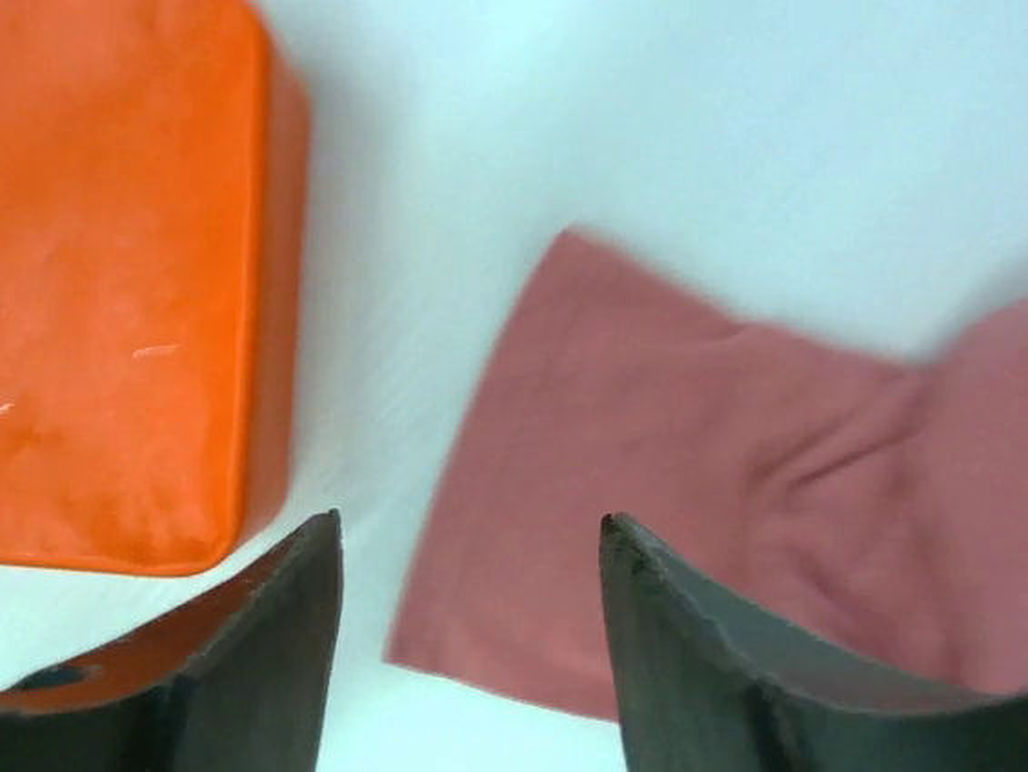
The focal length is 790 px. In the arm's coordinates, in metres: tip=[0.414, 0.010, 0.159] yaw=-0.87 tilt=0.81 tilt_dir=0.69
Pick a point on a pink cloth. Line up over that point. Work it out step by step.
Pink cloth: pixel (976, 510)
Going straight down, the gripper lands at: (467, 452)
Error right in the image: about 0.168 m
Error up in the image: about -0.015 m
Image right, in the arm's axes = (cos(yaw), sin(yaw)) = (cos(-0.87), sin(-0.87)) = (0.645, -0.764)
Image up, in the arm's axes = (-sin(yaw), cos(yaw)) = (0.764, 0.645)
Move = error right * image right + error up * image up = 0.168 * (0.645, -0.764) + (-0.015) * (0.764, 0.645) = (0.097, -0.138) m
New position = tip + move = (0.414, 0.010) + (0.097, -0.138) = (0.511, -0.128) m
Distance to move = sqrt(0.097^2 + (-0.138)^2) = 0.169 m
Lined up before moving (within 0.02 m)? 0.169 >= 0.02, so no
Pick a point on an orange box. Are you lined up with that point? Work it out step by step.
Orange box: pixel (6, 168)
Going straight down, the gripper lands at: (467, 452)
Error right in the image: about -0.141 m
Error up in the image: about 0.092 m
Image right, in the arm's axes = (cos(yaw), sin(yaw)) = (cos(-0.87), sin(-0.87)) = (0.645, -0.764)
Image up, in the arm's axes = (-sin(yaw), cos(yaw)) = (0.764, 0.645)
Move = error right * image right + error up * image up = -0.141 * (0.645, -0.764) + 0.092 * (0.764, 0.645) = (-0.021, 0.167) m
New position = tip + move = (0.414, 0.010) + (-0.021, 0.167) = (0.393, 0.177) m
Distance to move = sqrt((-0.021)^2 + 0.167^2) = 0.168 m
Lined up (within 0.02 m)? 0.168 >= 0.02, so no
